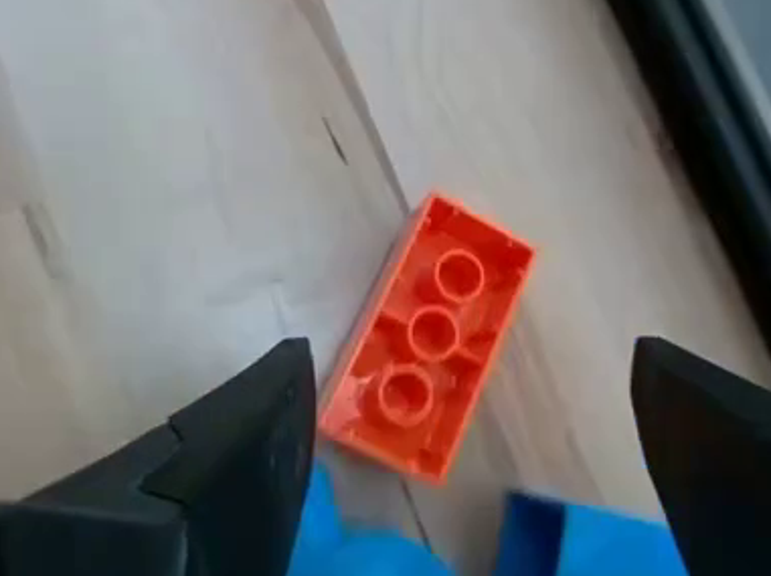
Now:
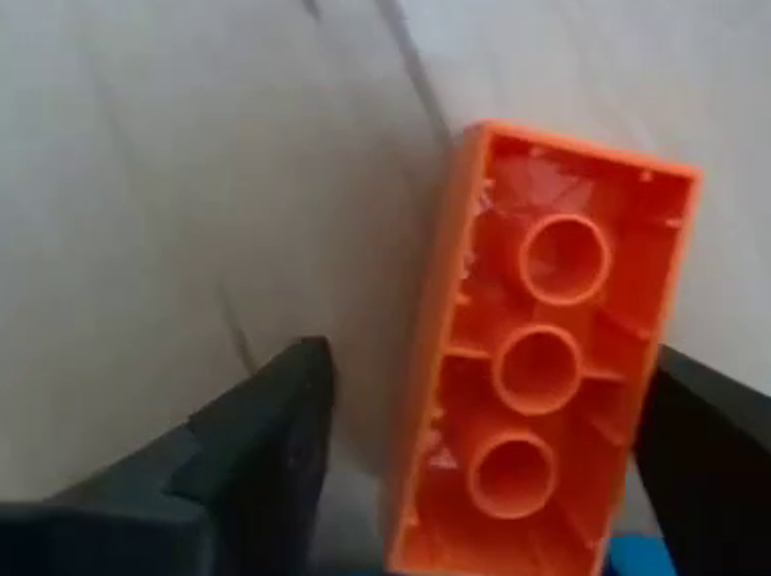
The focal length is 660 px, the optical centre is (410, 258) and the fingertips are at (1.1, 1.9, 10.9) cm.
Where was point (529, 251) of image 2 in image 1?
[441, 265]
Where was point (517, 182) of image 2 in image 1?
[442, 228]
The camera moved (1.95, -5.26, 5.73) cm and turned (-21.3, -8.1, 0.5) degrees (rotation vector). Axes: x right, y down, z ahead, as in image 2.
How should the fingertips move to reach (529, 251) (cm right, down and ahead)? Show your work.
Same point in image 1: (441, 265)
Lens distortion: small
With the camera's turn undone = (441, 265) rotated by (21.3, 8.1, -0.5) degrees = (541, 5)
Disparity in y = 5 − 251 = -246 px
Pixels from centre = 5 − 258 = -253 px
Depth = (focal length × move down − pixels from centre × move ahead) ÷ disparity = (660 × (-5.26) − (-253) × 5.73) ÷ (-246) = (-3471.6 − (-1449.69)) ÷ (-246) = -2021.91 ÷ (-246) = 8.2 cm
Right of the camera = (x − centre x) × depth ÷ focal length = (529 − 410) × 8.2 ÷ 660 = 1.5 cm
Down from the camera = (y − centre y) × depth ÷ focal length = (251 − 258) × 8.2 ÷ 660 = -0.1 cm
From the fingertips = (right, down, depth) − fingertips = (1.5, -0.1, 8.2) − (1.1, 1.9, 10.9) = (0.4, -2.0, -2.7) cm
Between the fingers? no
